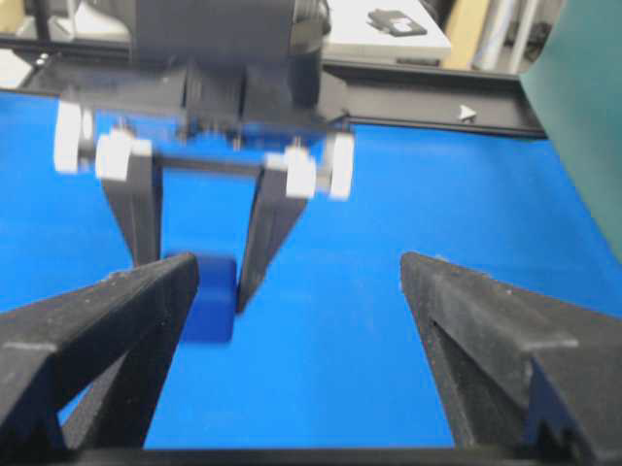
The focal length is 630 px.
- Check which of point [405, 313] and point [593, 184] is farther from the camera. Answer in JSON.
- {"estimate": "point [593, 184]"}
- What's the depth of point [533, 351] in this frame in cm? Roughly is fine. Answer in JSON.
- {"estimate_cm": 9}
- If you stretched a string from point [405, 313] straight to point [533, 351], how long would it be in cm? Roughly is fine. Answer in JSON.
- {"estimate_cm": 46}
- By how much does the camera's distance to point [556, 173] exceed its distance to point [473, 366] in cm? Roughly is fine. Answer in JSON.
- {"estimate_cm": 62}
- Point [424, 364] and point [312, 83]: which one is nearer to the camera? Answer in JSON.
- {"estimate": "point [424, 364]"}
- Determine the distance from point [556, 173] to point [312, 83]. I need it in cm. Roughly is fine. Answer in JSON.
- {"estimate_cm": 31}
